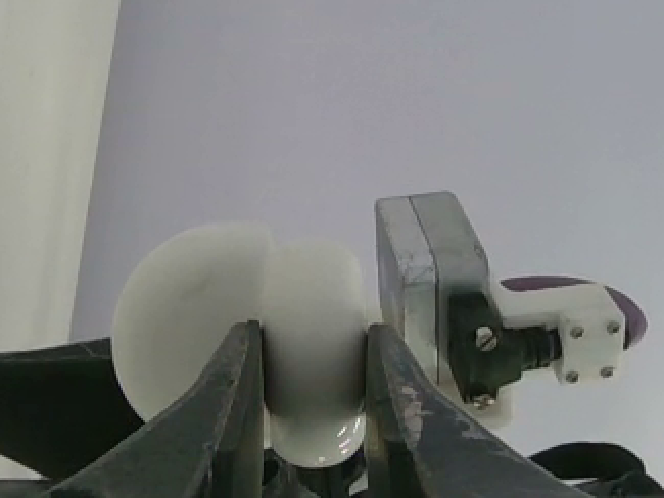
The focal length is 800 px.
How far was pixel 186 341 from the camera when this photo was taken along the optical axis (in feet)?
0.50

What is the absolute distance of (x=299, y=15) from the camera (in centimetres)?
87.5

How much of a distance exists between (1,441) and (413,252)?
143mm

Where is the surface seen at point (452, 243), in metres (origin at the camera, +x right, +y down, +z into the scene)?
(0.031, -0.001, 0.205)

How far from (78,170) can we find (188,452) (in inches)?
24.81

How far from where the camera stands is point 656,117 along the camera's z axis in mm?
972

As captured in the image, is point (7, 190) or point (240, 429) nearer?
point (240, 429)

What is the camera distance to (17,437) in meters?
0.25

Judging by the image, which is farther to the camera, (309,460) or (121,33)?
(121,33)

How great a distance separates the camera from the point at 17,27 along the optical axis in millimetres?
360

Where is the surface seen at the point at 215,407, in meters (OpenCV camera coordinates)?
(-0.015, 0.020, 0.100)

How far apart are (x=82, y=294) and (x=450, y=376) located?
2.440 feet

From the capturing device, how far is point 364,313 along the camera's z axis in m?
0.14

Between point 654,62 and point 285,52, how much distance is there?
45.1 cm

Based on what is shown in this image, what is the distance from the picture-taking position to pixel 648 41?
954mm

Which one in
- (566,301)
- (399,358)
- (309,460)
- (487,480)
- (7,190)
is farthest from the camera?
(7,190)

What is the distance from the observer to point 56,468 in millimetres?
252

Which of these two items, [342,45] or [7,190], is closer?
[7,190]

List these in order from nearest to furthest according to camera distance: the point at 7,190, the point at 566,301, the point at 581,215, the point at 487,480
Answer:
the point at 487,480, the point at 566,301, the point at 7,190, the point at 581,215

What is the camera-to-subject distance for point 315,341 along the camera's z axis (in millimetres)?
138

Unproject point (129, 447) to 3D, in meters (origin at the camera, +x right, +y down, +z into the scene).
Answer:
(-0.022, 0.022, 0.088)

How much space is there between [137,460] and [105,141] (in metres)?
0.82

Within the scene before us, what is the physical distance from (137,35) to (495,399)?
0.74 meters
